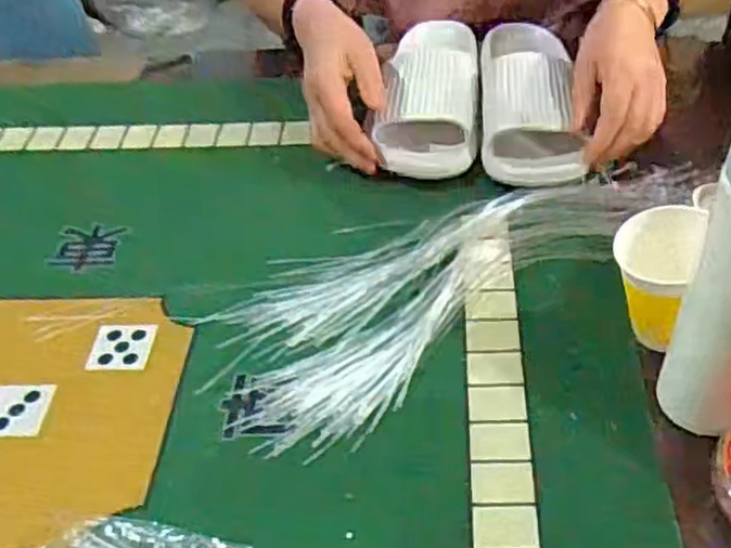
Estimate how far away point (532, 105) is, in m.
0.682
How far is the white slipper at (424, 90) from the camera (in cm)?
72.3
